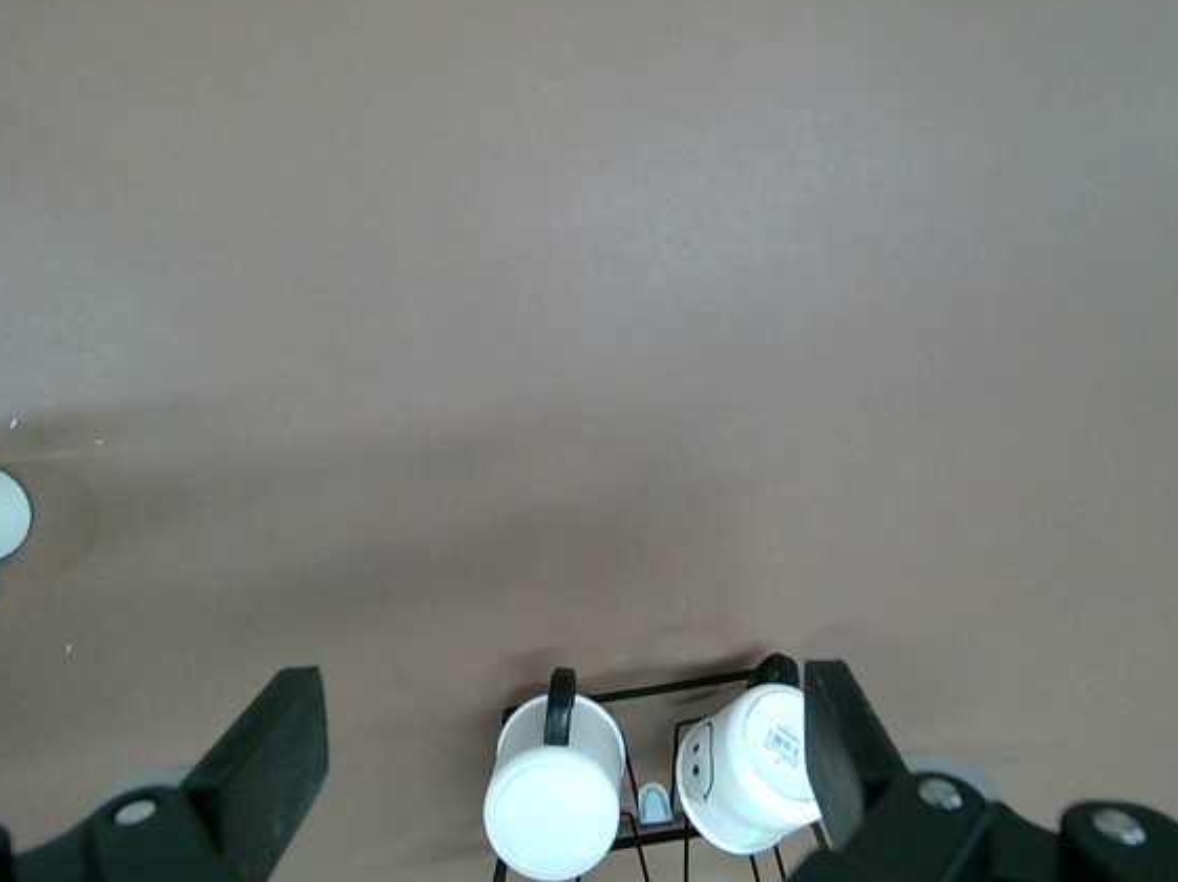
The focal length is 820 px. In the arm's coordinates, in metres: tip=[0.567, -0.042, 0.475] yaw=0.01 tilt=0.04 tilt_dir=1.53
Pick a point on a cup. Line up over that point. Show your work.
Cup: at (553, 799)
Spot straight below the gripper: (600, 411)
Offset right in the picture ≈ -0.031 m
Offset up in the picture ≈ -0.229 m
Picture right, in the arm's axes = (cos(yaw), sin(yaw)) = (cos(0.01), sin(0.01)) = (1.000, 0.010)
Picture up, in the arm's axes = (-sin(yaw), cos(yaw)) = (-0.010, 1.000)
Move = offset right * picture right + offset up * picture up = -0.031 * (1.000, 0.010) + (-0.229) * (-0.010, 1.000) = (-0.029, -0.229) m
New position = tip + move = (0.567, -0.042) + (-0.029, -0.229) = (0.538, -0.271) m
Length of the move = sqrt((-0.029)^2 + (-0.229)^2) = 0.231 m
Lined up already (within 0.02 m)? 0.231 >= 0.02, so no
